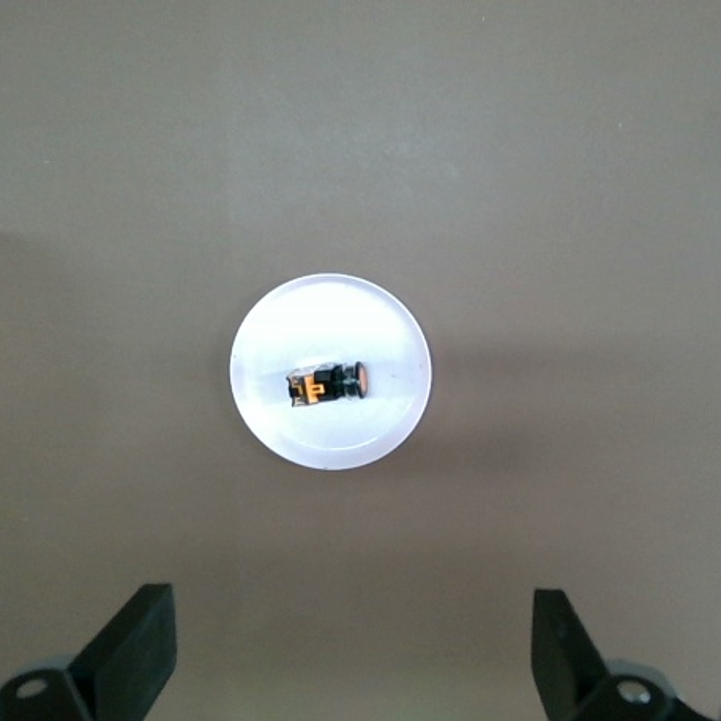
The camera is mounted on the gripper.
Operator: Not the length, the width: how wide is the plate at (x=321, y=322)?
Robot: about 17.9 cm
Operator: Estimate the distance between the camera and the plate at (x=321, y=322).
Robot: about 53.4 cm
